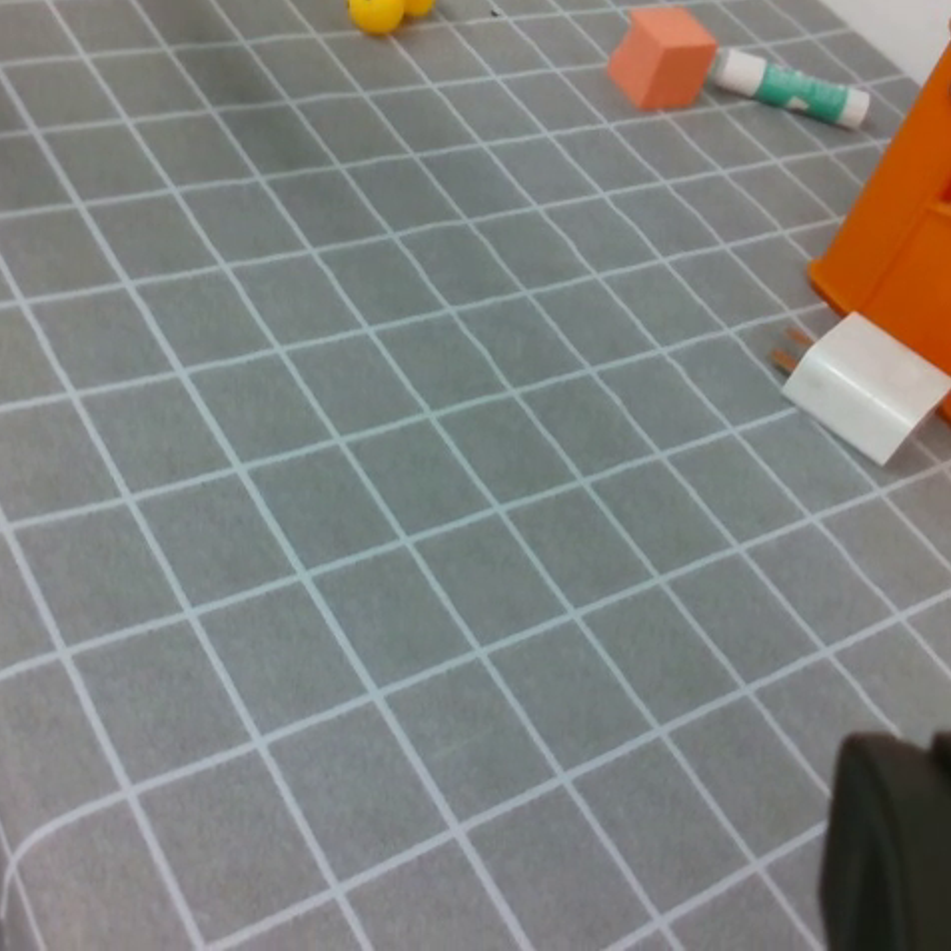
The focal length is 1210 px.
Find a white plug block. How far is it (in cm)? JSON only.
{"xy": [858, 380], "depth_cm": 49.6}
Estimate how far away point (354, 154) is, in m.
0.553
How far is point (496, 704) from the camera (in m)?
0.384
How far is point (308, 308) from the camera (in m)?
0.480
